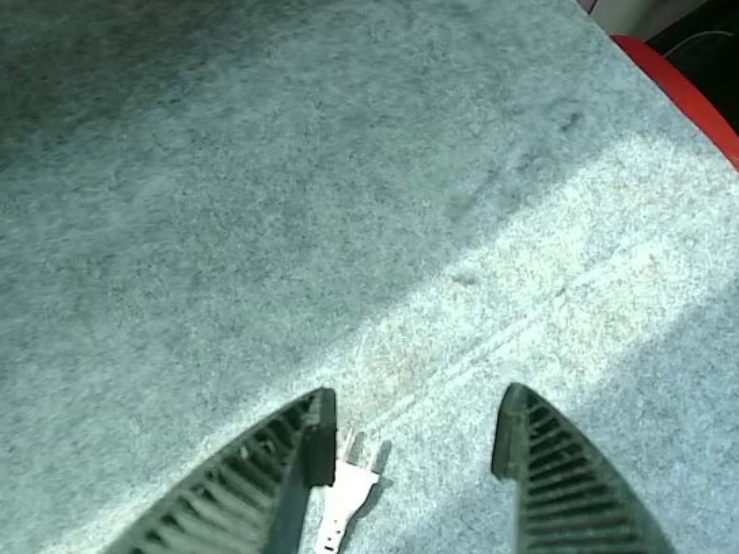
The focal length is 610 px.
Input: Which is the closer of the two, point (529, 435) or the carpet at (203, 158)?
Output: point (529, 435)
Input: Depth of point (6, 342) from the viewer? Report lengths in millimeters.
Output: 278
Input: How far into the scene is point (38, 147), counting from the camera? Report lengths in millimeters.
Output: 307
